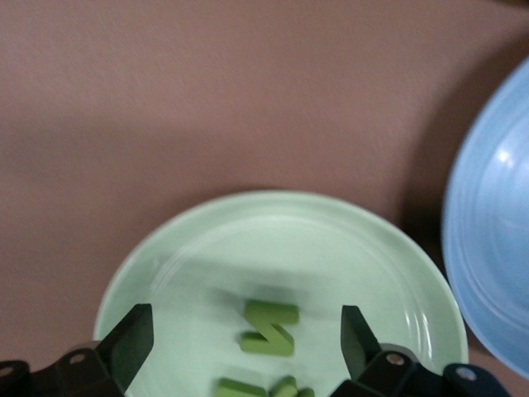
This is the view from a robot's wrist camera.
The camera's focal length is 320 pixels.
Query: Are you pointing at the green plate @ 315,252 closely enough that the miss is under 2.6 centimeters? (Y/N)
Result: N
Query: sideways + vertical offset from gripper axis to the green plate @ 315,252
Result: 37 millimeters right, then 33 millimeters up
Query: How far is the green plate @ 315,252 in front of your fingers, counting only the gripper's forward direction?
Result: around 18 millimeters
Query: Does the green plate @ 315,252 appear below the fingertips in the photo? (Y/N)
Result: N
